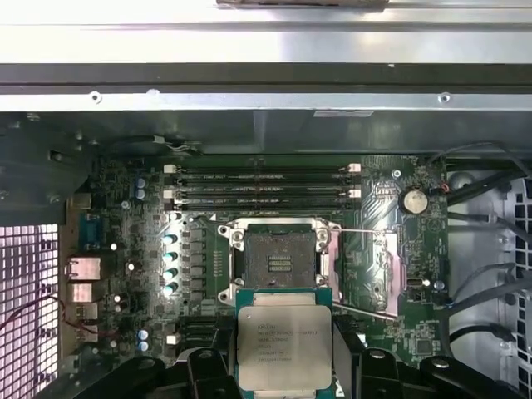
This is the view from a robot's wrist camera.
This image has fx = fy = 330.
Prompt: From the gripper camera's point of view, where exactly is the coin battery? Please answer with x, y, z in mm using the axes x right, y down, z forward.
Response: (123, -3, 274)

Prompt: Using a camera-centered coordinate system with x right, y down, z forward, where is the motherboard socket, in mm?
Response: (11, 47, 274)

